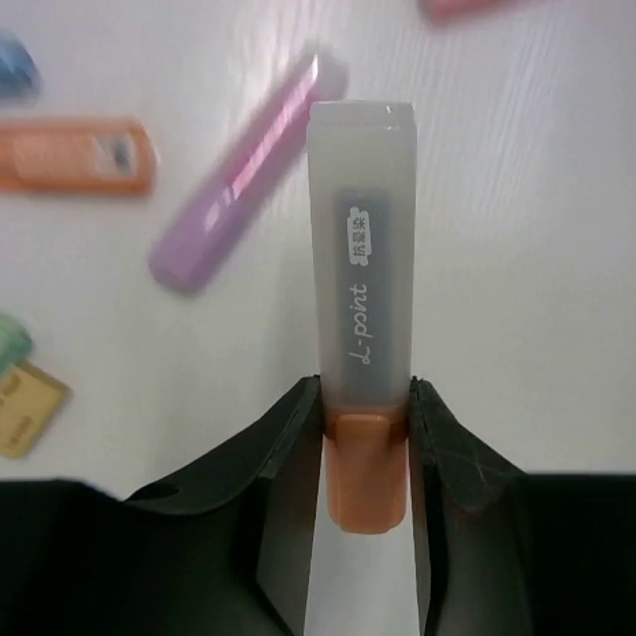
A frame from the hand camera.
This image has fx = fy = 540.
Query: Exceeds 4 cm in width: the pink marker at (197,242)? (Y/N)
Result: N.
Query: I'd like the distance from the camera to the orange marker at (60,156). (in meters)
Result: That's 0.205 m.
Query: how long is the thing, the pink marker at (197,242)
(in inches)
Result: I'd guess 4.8 in.
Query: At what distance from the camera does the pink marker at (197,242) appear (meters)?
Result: Its depth is about 0.224 m.
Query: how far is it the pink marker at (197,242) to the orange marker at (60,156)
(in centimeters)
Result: Around 5.9 cm, point to point.
